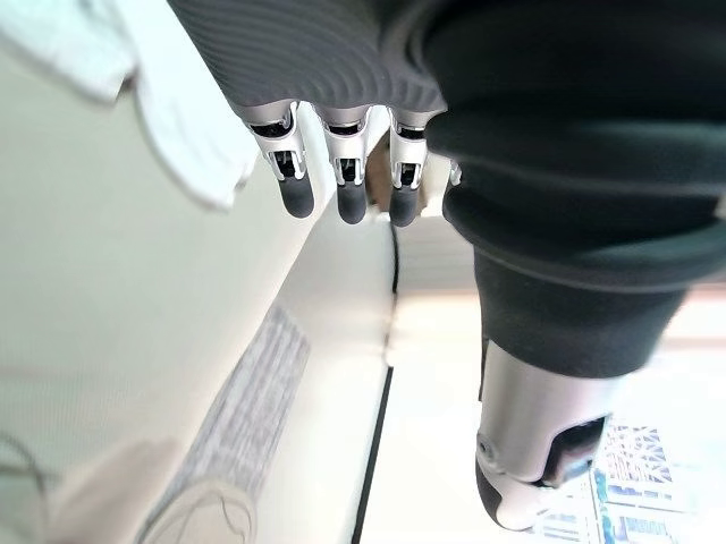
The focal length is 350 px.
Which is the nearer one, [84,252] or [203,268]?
[84,252]

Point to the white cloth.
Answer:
[182, 135]

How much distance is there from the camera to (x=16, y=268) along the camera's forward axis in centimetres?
24.0

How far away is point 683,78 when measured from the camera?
41mm

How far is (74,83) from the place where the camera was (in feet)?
0.83

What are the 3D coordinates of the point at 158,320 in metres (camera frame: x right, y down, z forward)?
(-0.198, 0.026, 0.330)

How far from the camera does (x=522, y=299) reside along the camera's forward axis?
2.52 inches

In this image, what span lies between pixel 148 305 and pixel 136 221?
74 mm

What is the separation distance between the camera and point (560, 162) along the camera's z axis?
47 mm

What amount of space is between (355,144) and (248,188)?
314mm

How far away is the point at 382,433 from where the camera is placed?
7.203 ft

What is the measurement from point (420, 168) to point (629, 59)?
0.357 feet

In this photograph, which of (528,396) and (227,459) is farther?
(227,459)

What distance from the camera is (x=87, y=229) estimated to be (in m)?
0.27

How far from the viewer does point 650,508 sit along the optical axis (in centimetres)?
173.3

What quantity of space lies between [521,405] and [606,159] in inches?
2.15

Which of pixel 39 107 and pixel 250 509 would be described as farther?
pixel 250 509

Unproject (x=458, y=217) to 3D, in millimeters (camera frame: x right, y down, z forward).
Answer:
(17, -14, 67)
